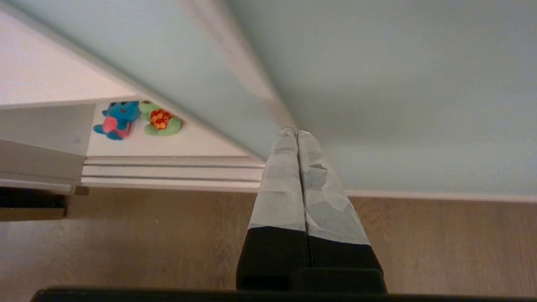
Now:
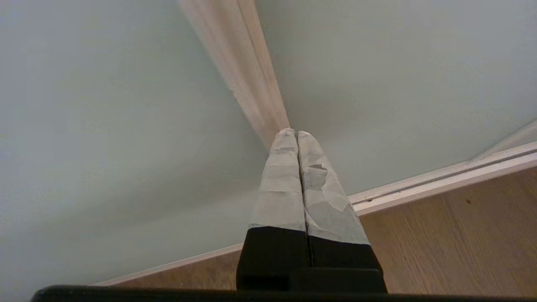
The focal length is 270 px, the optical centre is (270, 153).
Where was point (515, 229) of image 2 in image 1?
out of view
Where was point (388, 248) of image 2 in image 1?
[495, 237]
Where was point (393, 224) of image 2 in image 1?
[509, 215]
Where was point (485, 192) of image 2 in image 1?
out of view
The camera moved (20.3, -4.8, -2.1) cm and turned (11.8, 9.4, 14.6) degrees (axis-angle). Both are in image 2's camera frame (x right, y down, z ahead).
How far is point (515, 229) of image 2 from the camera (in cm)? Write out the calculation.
In image 1: out of view, so can't triangulate
Estimated depth ≈ 77.6 cm
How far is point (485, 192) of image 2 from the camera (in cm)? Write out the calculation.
In image 1: out of view, so can't triangulate
Estimated depth ≈ 82.9 cm
